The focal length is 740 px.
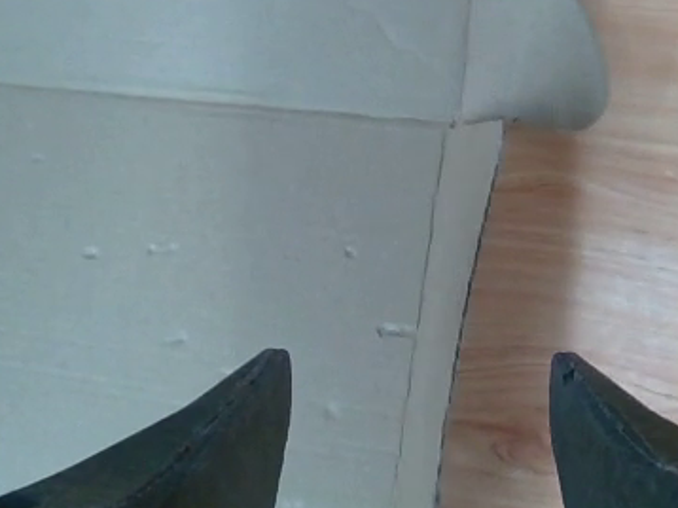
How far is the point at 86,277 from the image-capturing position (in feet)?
0.954

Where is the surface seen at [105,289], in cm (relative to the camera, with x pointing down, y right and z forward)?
(1.3, -8.7, 28.9)

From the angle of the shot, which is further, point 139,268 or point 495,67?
point 139,268

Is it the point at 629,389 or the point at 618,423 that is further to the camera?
the point at 629,389

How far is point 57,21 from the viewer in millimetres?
275

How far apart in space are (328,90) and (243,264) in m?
0.070

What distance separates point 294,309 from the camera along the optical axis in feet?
0.887

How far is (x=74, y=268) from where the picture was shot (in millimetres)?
291

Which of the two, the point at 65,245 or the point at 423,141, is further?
the point at 65,245

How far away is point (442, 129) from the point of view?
0.245 meters

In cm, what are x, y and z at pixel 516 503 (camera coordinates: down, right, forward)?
(9.1, 6.5, 26.1)

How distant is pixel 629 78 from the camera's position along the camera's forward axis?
0.226 m

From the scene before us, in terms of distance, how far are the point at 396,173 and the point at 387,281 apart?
0.125 feet

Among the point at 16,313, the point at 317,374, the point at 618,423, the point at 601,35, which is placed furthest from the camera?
the point at 16,313

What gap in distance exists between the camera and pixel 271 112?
0.853ft

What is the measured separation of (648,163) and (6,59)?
23.0cm

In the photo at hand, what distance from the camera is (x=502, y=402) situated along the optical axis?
0.840ft

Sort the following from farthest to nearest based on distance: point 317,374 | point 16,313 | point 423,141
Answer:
point 16,313
point 317,374
point 423,141

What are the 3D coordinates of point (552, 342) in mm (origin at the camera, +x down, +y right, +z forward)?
(30, 74, 248)

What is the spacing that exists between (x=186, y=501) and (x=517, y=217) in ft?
0.587

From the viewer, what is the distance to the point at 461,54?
0.785 ft

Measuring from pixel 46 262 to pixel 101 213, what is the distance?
31mm
